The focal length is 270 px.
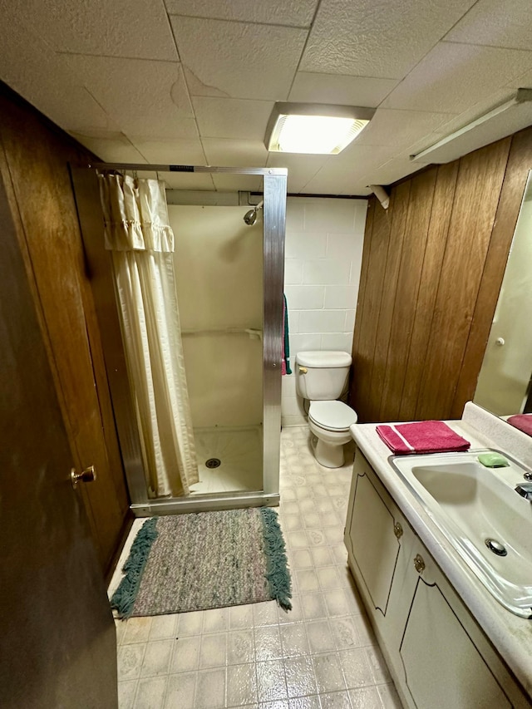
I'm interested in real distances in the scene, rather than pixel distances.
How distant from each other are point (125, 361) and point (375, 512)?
1.43m

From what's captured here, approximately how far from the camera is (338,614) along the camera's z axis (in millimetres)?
1259

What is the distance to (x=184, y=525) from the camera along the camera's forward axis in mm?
1682

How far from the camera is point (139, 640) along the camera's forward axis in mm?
1170

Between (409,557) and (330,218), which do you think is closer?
(409,557)

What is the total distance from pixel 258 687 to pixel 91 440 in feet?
3.93

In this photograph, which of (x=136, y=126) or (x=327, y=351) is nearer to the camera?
(x=136, y=126)

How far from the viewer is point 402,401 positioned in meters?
1.82

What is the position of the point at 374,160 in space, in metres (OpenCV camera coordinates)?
(0.57, -1.02, 1.43)

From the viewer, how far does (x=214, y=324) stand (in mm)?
2303

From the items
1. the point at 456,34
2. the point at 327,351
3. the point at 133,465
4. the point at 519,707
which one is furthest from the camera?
the point at 327,351

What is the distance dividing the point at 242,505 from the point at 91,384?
120 cm

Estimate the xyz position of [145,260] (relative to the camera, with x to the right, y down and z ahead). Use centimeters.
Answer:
(-63, -50, 145)

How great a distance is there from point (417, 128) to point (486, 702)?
1.76 meters

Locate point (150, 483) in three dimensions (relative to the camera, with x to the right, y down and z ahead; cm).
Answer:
(-75, 84, 178)

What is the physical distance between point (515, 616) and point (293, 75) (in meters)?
1.48

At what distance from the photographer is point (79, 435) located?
1191 mm

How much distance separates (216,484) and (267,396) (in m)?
0.86

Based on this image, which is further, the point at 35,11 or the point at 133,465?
the point at 133,465

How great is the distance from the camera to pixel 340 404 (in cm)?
231

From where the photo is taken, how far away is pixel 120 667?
1093mm

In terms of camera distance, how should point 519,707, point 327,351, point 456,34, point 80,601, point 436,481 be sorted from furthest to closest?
point 327,351, point 436,481, point 80,601, point 456,34, point 519,707

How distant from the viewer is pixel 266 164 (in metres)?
1.56
